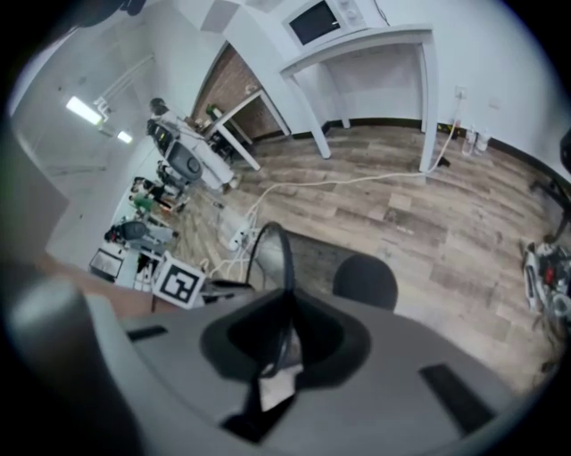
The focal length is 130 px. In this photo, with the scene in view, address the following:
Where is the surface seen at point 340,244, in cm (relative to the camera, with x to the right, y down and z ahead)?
(27.5, 11.0, 67.7)

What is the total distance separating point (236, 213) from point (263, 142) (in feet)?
5.017

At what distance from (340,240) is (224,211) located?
140.0cm

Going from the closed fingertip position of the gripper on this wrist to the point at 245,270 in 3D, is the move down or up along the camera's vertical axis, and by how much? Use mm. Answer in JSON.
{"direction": "down", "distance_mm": 284}

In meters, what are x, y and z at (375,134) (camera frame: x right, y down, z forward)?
(0.759, -0.782, 0.923)

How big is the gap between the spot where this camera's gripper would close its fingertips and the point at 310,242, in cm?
68.3

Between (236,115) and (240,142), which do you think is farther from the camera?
(240,142)

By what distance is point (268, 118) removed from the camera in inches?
65.90

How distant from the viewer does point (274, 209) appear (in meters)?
1.082

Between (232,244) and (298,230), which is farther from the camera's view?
(232,244)

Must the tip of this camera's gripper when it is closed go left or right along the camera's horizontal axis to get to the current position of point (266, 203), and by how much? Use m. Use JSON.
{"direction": "left", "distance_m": 0.193}

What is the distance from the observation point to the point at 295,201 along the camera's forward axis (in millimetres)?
1002

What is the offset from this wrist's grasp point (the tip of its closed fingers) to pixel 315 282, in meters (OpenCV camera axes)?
(0.144, 0.250, 0.537)

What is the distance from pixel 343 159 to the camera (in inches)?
38.17

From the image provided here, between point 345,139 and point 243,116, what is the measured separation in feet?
6.238

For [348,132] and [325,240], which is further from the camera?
[348,132]

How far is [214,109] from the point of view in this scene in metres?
1.550

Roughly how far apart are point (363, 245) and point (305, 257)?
0.318 m

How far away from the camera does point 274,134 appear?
1945 millimetres

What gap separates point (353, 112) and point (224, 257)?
183.2 centimetres

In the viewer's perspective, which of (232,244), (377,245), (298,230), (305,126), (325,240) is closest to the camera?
(377,245)

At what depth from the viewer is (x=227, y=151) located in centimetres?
255.5

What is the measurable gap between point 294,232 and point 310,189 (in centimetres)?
36.2

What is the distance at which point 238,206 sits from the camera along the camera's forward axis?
1420 mm

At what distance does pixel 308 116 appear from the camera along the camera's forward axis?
31.35 inches

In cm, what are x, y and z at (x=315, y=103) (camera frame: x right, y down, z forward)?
(27.4, -123.3, 108.1)

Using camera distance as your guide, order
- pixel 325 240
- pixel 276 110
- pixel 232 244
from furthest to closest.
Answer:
pixel 276 110 → pixel 232 244 → pixel 325 240
